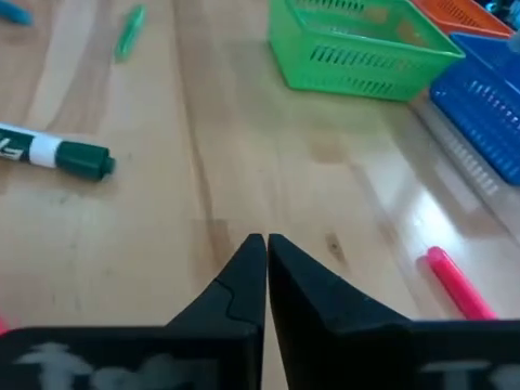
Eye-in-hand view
Measured along its longest side, the dark green cap is about 2.8 centimeters.
In this photo, of the dark green cap and the blue bin, the more distant one is the blue bin.
The width of the dark green cap is 1.7 centimeters.
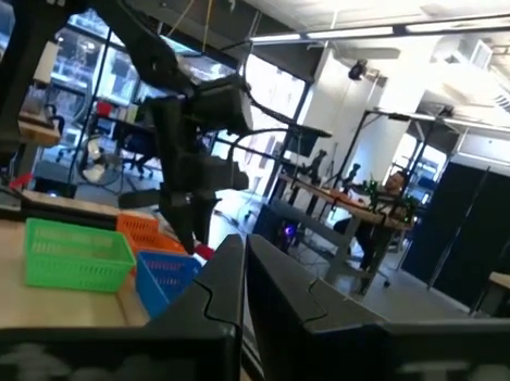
The width of the green basket is 15.1 centimeters.
